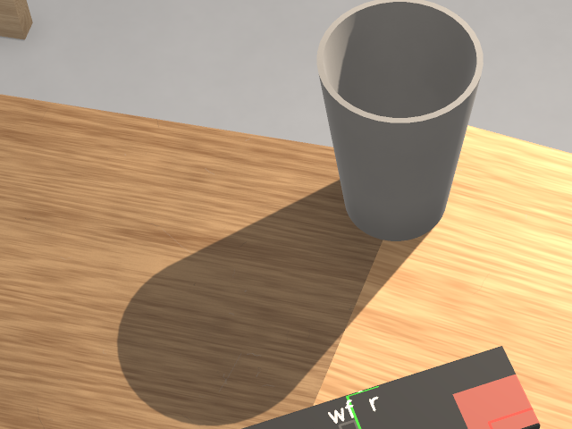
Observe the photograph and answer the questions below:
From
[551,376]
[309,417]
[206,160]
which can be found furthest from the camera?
[206,160]

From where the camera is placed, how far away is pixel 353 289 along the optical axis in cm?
71.6

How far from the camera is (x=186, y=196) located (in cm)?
75.5

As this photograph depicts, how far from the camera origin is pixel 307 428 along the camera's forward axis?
62.6 cm

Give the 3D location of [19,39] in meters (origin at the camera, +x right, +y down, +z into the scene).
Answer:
(-0.378, -0.247, 1.965)

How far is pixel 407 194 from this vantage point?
2.258ft

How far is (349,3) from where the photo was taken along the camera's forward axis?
1.975 meters

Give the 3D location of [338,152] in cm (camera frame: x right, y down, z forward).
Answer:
(2.6, -3.1, 68.8)

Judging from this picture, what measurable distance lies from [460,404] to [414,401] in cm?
2.1

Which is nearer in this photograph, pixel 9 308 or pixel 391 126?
pixel 391 126

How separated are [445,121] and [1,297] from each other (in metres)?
0.252

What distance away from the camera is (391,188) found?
2.240 ft

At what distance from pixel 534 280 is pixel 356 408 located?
0.453 feet

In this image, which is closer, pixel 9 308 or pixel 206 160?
pixel 9 308

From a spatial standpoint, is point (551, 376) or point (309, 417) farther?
point (551, 376)

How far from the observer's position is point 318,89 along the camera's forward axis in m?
1.886

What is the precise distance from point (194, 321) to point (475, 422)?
0.531 ft

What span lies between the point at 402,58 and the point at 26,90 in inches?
50.45

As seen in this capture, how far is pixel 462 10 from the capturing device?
1957mm

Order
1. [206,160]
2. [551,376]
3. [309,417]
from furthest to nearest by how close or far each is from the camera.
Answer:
[206,160] → [551,376] → [309,417]

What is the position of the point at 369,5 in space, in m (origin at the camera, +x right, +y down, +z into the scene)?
(0.041, -0.101, 0.673)

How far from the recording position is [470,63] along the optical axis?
66.4 centimetres

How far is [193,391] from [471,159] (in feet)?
0.664
